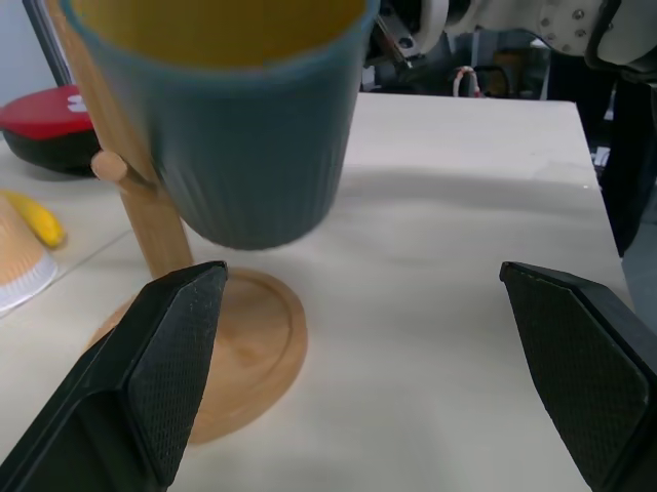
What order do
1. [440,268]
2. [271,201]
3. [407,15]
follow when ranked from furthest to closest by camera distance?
[440,268]
[407,15]
[271,201]

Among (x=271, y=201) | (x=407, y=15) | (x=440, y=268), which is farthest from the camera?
(x=440, y=268)

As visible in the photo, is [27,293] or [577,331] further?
[27,293]

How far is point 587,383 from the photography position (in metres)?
0.069

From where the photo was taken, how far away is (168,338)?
0.069 meters

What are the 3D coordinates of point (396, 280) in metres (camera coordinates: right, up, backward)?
(0.049, -0.023, -0.289)

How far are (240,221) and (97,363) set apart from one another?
9.7 cm

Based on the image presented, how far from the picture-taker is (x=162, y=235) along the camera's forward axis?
0.192m

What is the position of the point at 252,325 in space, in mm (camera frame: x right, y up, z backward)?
(-46, -47, -246)

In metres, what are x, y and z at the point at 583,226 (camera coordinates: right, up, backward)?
(0.215, 0.018, -0.337)

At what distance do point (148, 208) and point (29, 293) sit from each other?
0.625 feet

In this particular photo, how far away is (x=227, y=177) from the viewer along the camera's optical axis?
13.0 cm

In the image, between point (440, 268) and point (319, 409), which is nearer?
point (319, 409)

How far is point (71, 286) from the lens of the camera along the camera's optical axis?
30.9cm

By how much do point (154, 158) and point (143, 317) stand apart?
3.44 inches

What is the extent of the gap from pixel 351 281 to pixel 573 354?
22.0 centimetres

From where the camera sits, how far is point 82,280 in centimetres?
31.6

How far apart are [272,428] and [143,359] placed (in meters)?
0.165

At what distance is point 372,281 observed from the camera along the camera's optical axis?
0.951 feet

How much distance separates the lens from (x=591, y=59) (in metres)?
0.232

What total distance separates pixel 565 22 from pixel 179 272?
253mm

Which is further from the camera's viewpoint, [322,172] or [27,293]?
[27,293]

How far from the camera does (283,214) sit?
0.154 metres
